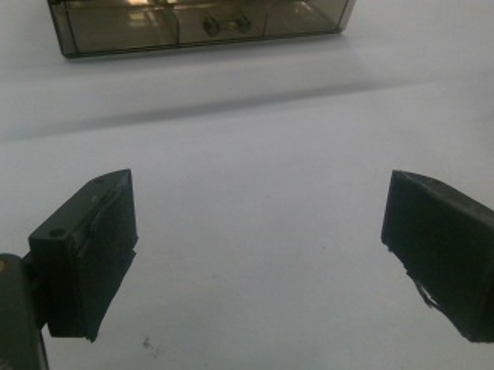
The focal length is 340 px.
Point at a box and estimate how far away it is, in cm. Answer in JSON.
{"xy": [199, 23], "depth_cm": 24.6}
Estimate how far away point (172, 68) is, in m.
0.243
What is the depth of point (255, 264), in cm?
15.2
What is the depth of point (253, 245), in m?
0.158
